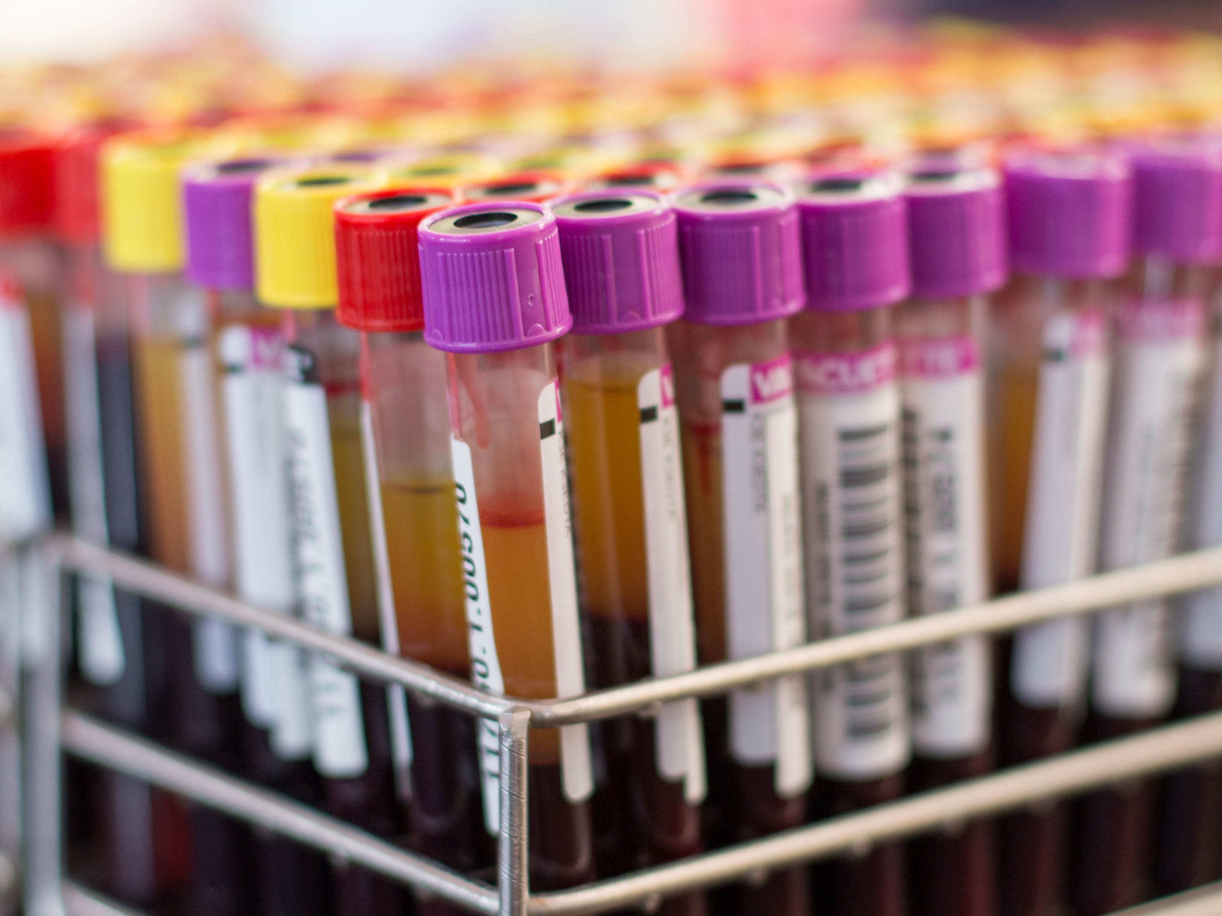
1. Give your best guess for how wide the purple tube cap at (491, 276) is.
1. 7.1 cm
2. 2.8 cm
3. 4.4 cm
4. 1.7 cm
4. 1.7 cm
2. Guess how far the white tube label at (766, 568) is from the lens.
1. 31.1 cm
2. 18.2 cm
1. 31.1 cm
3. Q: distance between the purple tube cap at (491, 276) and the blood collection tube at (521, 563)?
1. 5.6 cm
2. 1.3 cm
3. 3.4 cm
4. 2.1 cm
3. 3.4 cm
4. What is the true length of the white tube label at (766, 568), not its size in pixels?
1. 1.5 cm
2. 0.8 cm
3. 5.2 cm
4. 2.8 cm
3. 5.2 cm
